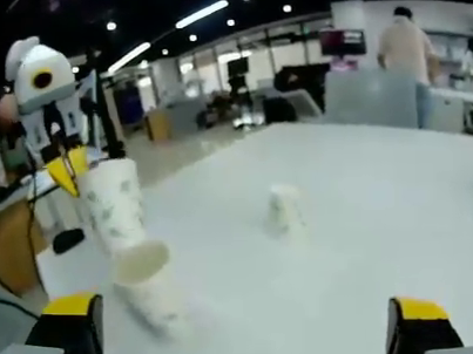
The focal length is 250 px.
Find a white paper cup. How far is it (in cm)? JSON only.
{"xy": [285, 222], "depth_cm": 38.3}
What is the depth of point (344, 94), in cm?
102.3
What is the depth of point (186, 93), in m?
5.370
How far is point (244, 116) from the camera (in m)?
5.327
